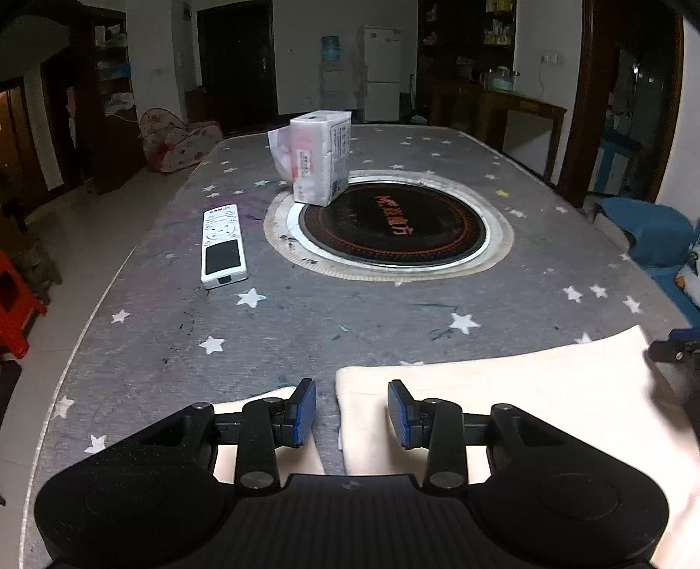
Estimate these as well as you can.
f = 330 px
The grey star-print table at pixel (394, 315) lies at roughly 0.257 m from the camera.
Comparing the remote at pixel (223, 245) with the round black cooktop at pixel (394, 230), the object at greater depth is the round black cooktop.
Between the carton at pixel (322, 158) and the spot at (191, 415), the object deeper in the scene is the carton at pixel (322, 158).
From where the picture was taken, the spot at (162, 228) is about 0.390 m away.
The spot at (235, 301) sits 0.271 m from the camera.
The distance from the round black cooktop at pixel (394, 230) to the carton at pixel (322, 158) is 0.127 m.
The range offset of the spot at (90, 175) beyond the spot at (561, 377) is 2.208 m.
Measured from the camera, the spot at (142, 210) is 2.041 m away.
